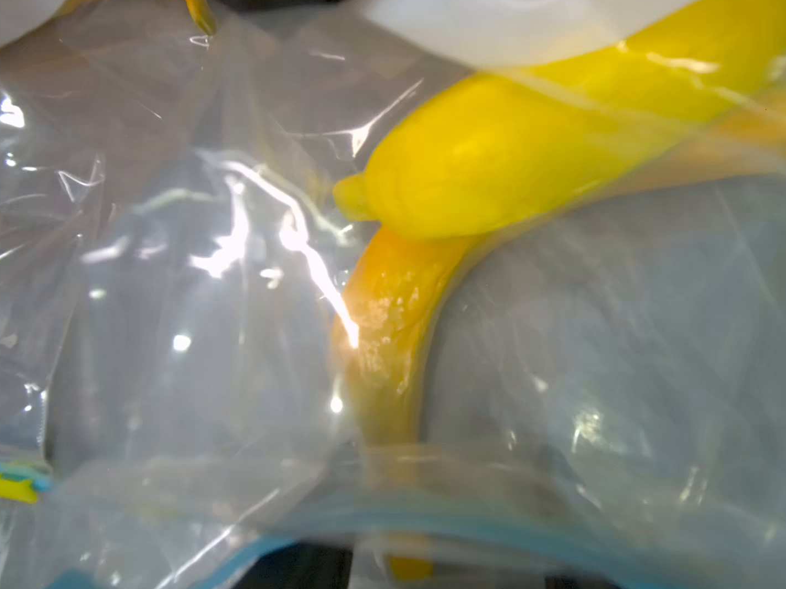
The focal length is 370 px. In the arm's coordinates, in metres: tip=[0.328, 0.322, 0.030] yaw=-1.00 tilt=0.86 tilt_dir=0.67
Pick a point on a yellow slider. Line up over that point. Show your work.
Yellow slider: pixel (12, 490)
Spot straight below the gripper: (455, 459)
Error right in the picture ≈ -0.139 m
Error up in the picture ≈ -0.011 m
Picture right, in the arm's axes = (cos(yaw), sin(yaw)) = (cos(-1.00), sin(-1.00)) = (0.540, -0.841)
Picture up, in the arm's axes = (-sin(yaw), cos(yaw)) = (0.841, 0.540)
Move = error right × picture right + error up × picture up = -0.139 × (0.540, -0.841) + (-0.011) × (0.841, 0.540) = (-0.084, 0.111) m
Target = tip + move = (0.328, 0.322) + (-0.084, 0.111) = (0.244, 0.433) m
Distance to move = √((-0.084)² + 0.111²) = 0.139 m
Lined up already (within 0.02 m)? 0.139 ≥ 0.02, so no
